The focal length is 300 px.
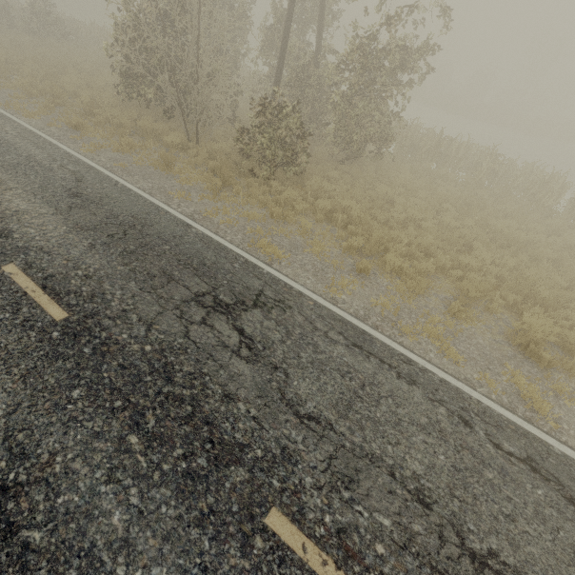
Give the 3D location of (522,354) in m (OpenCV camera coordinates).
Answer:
(5.05, 1.45, 6.63)

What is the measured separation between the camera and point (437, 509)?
12.3 feet

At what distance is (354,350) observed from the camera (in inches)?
216

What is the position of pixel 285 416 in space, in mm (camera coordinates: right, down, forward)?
(-35, 1798, 4240)

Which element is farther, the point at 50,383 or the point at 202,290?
the point at 202,290

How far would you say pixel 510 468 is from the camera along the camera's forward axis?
4.39 metres

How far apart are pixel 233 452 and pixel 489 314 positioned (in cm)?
689

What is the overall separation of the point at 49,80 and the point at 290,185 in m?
13.1

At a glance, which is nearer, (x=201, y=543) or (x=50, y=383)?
(x=201, y=543)

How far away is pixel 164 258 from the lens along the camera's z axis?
6.32 meters

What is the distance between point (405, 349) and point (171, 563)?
4.68 metres

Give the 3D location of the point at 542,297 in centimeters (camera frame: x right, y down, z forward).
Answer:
(664, 26, 804)

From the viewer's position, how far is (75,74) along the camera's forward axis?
16.2 metres

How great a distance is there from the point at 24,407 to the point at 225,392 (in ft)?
7.91

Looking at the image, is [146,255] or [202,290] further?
[146,255]

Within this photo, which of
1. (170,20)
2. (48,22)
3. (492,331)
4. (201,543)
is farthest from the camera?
(48,22)

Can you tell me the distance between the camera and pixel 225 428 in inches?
155

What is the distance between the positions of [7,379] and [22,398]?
39cm

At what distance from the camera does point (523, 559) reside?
11.6ft

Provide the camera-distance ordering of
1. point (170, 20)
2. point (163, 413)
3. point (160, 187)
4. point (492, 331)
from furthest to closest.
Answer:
point (170, 20) > point (160, 187) > point (492, 331) > point (163, 413)

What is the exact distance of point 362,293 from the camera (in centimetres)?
713

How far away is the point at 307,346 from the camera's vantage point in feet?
17.4
